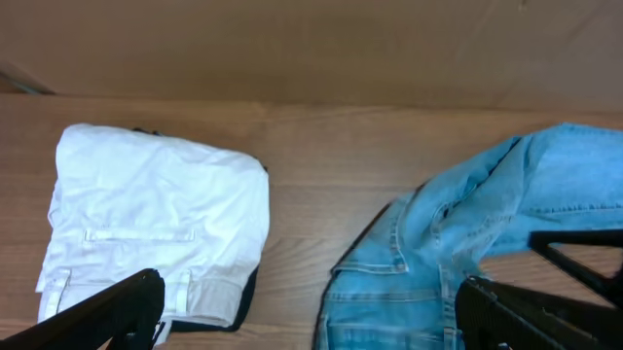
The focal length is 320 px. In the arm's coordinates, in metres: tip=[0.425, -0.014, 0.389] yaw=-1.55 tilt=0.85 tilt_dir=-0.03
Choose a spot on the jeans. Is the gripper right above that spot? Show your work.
Jeans: at (458, 262)
Spot straight below the gripper: (294, 304)
Offset right in the image ~ 0.213 m
Offset up in the image ~ 0.051 m
Image right, in the arm's axes = (cos(yaw), sin(yaw)) = (cos(-1.55), sin(-1.55)) = (0.021, -1.000)
Image up, in the arm's axes = (-sin(yaw), cos(yaw)) = (1.000, 0.021)
Move = offset right * image right + offset up * image up = 0.213 * (0.021, -1.000) + 0.051 * (1.000, 0.021) = (0.055, -0.212) m
New position = tip + move = (0.425, -0.014) + (0.055, -0.212) = (0.480, -0.226) m
Distance to move = sqrt(0.055**2 + (-0.212)**2) = 0.219 m
Lined up (within 0.02 m)? 0.219 >= 0.02, so no
